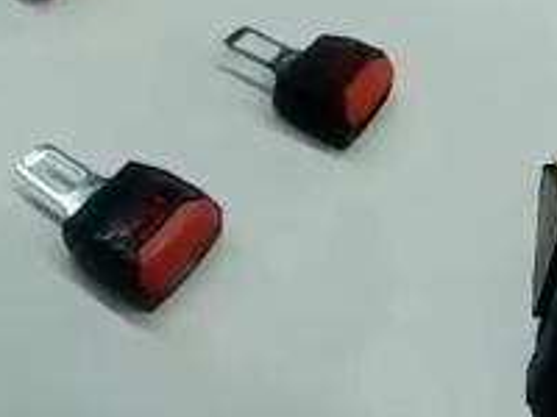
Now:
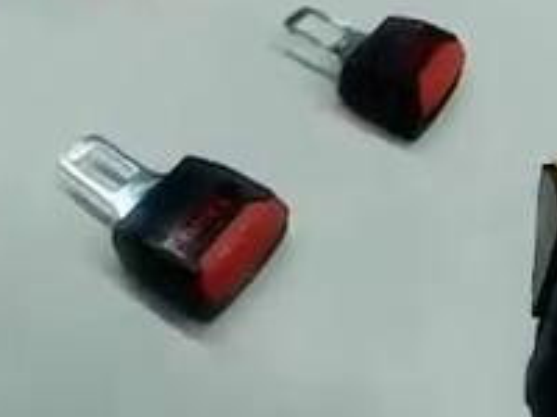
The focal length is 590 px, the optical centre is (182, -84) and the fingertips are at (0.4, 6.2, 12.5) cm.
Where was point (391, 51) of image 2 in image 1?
[322, 67]
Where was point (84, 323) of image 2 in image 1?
[39, 313]
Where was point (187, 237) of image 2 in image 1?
[127, 232]
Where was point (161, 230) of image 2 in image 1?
[105, 227]
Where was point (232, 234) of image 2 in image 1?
[169, 231]
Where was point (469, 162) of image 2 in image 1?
[398, 169]
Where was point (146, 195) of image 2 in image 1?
[92, 197]
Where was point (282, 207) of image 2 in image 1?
[216, 206]
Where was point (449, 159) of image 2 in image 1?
[381, 166]
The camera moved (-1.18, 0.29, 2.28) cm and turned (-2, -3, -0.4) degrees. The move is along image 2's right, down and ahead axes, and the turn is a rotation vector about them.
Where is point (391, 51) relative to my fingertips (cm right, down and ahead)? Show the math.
Same point in image 1: (322, 67)
Lens distortion: too large to triangulate
Depth ≈ 24.8 cm
Right of the camera ≈ 9.4 cm
Down from the camera ≈ 6.1 cm
Offset = (right, down, depth) − fingertips = (9.4, 6.1, 24.8) − (0.4, 6.2, 12.5) = (9.0, -0.1, 12.3) cm
Between the fingers? no
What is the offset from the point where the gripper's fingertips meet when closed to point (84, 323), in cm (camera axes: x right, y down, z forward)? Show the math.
Same point in image 1: (39, 313)
Lens distortion: too large to triangulate
Depth ≈ 16.7 cm
Right of the camera ≈ -3.4 cm
Down from the camera ≈ 14.2 cm
Offset = (right, down, depth) − fingertips = (-3.4, 14.2, 16.7) − (0.4, 6.2, 12.5) = (-3.8, 8.0, 4.2) cm
Between the fingers? no
